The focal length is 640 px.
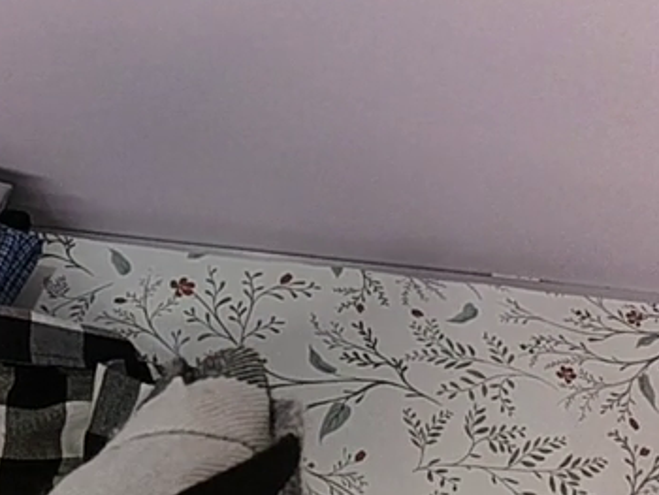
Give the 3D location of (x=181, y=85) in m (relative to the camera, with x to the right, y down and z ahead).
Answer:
(-0.095, -0.106, 0.402)

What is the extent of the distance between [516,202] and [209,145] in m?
0.226

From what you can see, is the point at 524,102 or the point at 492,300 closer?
the point at 524,102

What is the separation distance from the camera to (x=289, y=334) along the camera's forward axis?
0.462 metres

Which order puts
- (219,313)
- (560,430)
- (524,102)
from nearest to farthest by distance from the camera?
(524,102) < (560,430) < (219,313)

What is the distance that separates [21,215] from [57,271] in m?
0.058

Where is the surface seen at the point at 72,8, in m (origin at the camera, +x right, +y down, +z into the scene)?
(-0.158, -0.150, 0.359)

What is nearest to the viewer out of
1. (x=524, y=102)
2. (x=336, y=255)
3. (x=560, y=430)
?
(x=524, y=102)

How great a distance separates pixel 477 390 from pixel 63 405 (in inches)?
11.10

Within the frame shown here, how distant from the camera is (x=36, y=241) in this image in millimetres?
444

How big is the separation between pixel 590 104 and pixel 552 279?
0.177m

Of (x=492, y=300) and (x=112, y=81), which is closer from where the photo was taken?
(x=112, y=81)

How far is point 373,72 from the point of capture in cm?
38.7

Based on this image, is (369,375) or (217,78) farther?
(369,375)

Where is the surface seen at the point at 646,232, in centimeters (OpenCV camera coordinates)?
(25.5, -1.2, 47.4)

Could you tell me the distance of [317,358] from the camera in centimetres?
45.1

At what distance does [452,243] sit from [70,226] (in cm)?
31.6

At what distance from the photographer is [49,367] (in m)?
0.377

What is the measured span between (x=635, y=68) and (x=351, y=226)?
23.8 cm

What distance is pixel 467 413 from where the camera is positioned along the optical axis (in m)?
0.432

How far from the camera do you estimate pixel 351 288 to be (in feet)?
1.617

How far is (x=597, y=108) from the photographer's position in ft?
1.289

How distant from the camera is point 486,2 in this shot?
346 millimetres
